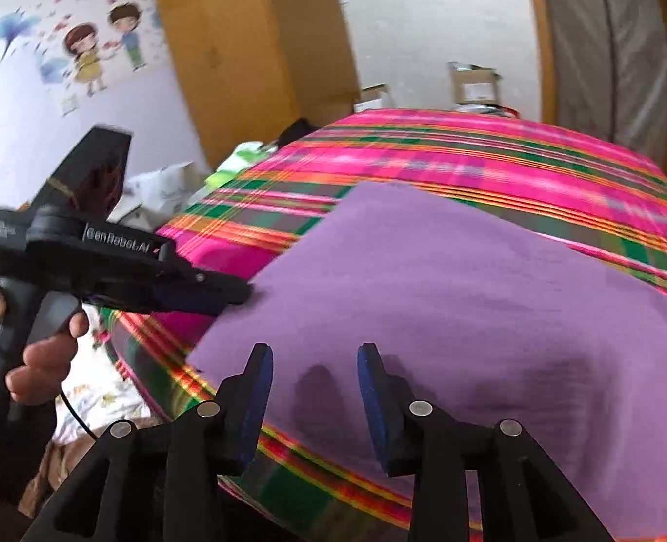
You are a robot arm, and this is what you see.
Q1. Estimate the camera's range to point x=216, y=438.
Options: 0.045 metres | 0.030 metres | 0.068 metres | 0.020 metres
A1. 0.068 metres

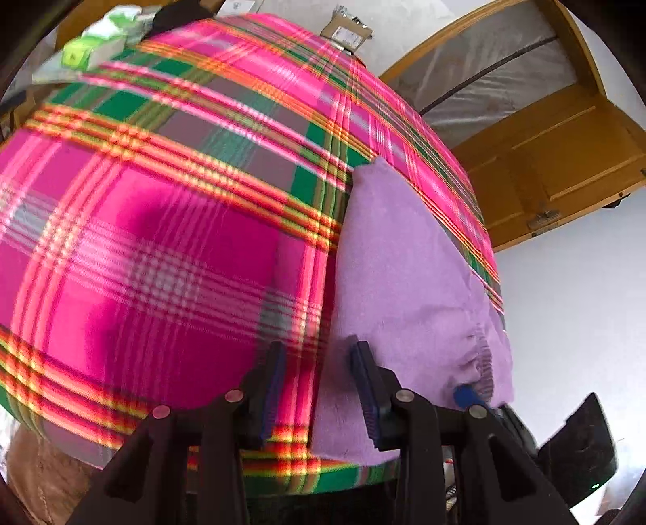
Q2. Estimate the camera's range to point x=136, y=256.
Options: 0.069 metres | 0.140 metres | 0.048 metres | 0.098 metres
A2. 0.098 metres

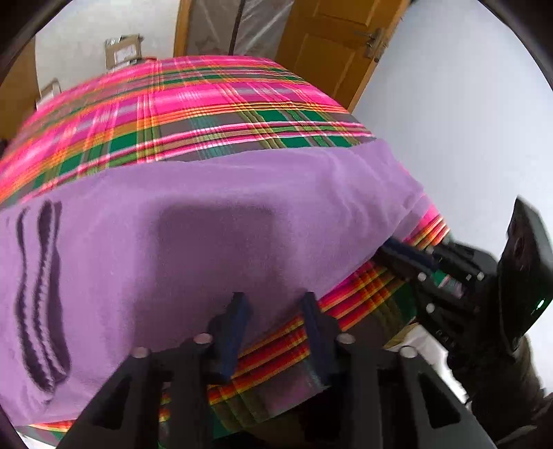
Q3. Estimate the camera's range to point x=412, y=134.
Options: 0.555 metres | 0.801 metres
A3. 0.801 metres

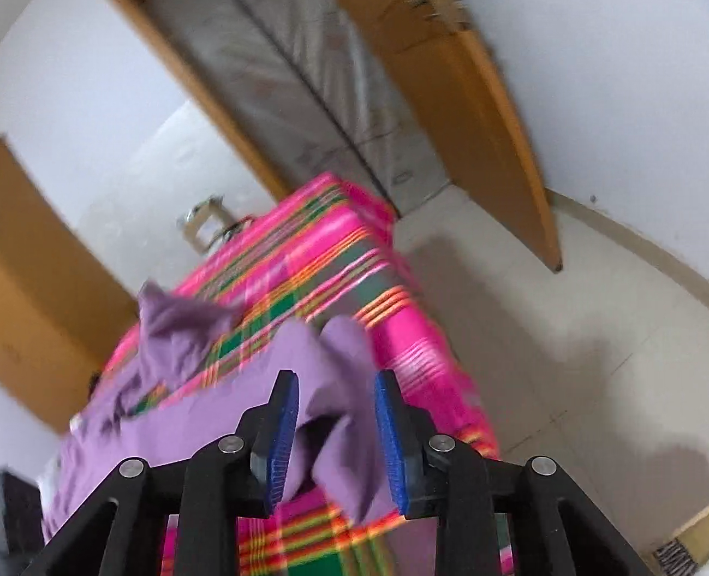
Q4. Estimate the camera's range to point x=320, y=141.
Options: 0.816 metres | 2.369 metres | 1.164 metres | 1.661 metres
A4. 1.661 metres

